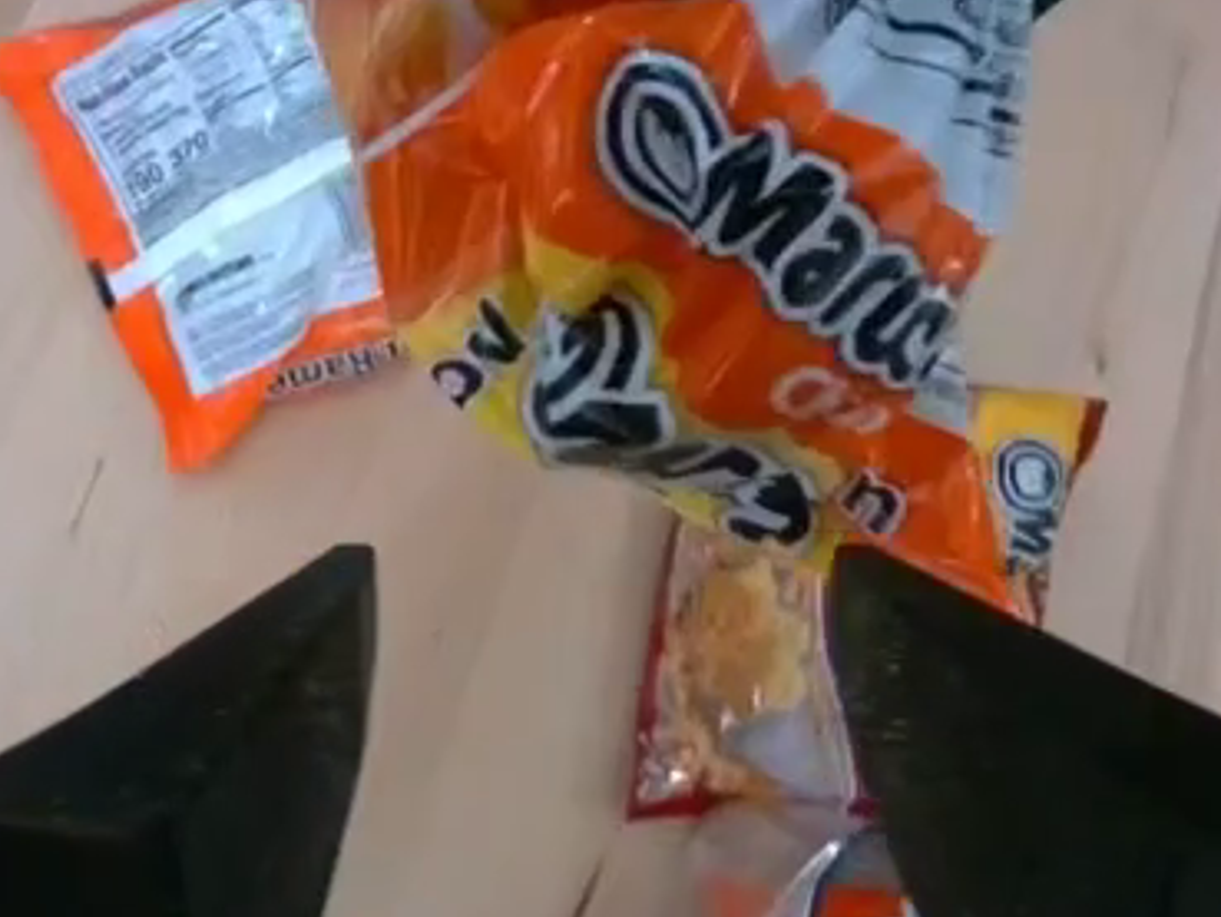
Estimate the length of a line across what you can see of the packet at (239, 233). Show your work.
True size ≈ 11.1 cm
Edge pixels: (135, 12), (312, 386)
Size in the image = √((312 - 135)² + (386 - 12)²) = 414 px
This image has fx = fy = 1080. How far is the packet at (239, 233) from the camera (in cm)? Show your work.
Depth = focal length × true size / size in the image = 1080 × 11.1 / 414 = 29.0 cm
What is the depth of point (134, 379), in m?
0.294
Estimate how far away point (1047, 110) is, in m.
0.359
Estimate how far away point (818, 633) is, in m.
0.286
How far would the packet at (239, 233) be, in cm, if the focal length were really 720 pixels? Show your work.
Depth = focal length × true size / size in the image = 720 × 11.1 / 414 = 19.3 cm
